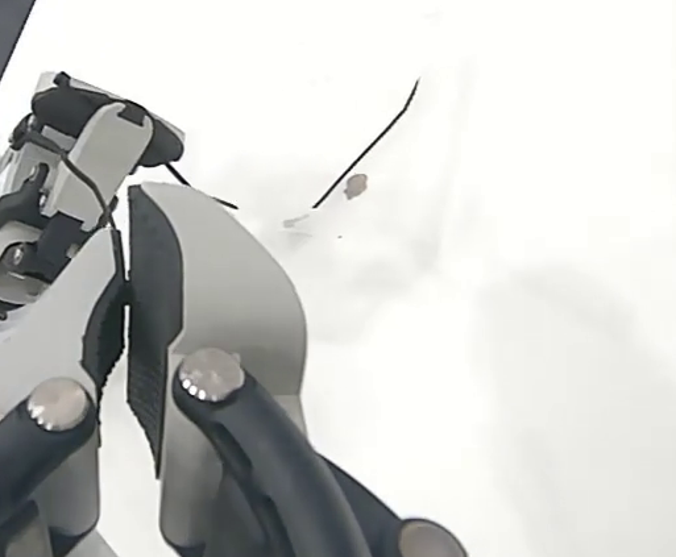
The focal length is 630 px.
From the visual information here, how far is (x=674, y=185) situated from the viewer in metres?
0.271

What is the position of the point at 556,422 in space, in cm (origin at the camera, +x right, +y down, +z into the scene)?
(7.7, 5.3, 27.3)

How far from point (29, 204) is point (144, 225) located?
0.152 meters

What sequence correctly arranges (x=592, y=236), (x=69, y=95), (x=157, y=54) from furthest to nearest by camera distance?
(x=157, y=54), (x=592, y=236), (x=69, y=95)

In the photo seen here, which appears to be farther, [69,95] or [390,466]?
[390,466]

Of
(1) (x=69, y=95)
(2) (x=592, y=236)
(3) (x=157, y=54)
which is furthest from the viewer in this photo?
(3) (x=157, y=54)

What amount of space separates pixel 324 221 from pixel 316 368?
7.3cm

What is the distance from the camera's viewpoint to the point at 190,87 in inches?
16.10

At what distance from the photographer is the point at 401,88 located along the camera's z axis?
0.333 m

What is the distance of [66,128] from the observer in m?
0.226

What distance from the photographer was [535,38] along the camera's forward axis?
1.002 ft

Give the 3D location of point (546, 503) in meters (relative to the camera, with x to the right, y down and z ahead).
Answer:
(0.072, 0.081, 0.270)

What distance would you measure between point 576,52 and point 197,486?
0.896 ft

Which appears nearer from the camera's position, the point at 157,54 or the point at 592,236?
the point at 592,236

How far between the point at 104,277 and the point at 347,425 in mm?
221

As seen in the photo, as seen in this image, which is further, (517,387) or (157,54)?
(157,54)

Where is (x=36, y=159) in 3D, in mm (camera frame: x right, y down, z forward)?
(-127, -47, 247)

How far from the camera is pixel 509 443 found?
28.0 centimetres

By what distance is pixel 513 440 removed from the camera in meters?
0.280

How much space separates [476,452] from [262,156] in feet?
0.608

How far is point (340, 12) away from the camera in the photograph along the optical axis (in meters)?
0.362

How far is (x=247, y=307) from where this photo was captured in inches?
3.68

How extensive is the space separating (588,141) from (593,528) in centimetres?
14.4
